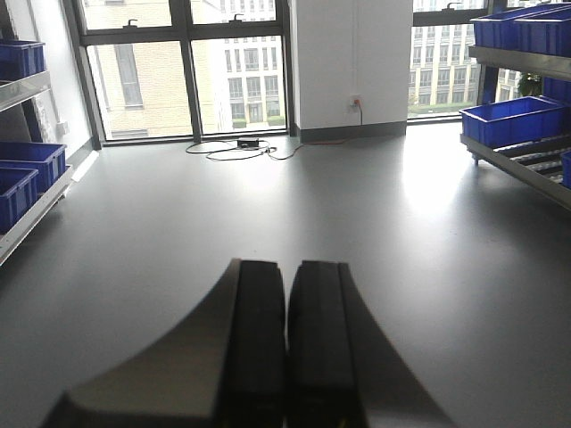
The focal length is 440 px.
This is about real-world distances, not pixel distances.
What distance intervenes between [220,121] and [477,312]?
8.673ft

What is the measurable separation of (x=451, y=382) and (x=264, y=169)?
74.85 inches

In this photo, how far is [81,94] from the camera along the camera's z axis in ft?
11.077

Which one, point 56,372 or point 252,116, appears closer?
point 56,372

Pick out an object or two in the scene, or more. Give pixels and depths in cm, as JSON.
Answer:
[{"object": "blue crate", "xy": [517, 120], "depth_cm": 251.9}]

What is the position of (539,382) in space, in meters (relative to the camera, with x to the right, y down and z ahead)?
(0.724, 0.527, 1.236)

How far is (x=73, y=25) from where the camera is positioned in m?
3.276

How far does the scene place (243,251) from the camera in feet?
6.458

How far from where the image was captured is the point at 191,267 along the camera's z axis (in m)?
1.859

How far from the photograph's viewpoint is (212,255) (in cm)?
194.5

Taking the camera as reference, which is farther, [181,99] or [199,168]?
[181,99]

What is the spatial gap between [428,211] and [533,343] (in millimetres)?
945

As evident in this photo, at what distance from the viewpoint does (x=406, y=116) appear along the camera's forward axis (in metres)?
3.510

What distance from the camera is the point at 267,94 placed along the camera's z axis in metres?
3.630

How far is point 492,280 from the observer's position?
168.2 centimetres

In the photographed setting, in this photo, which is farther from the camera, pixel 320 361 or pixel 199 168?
pixel 199 168

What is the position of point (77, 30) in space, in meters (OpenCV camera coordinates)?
(-1.501, -1.210, 3.299)

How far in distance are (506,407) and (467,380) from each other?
0.117 m
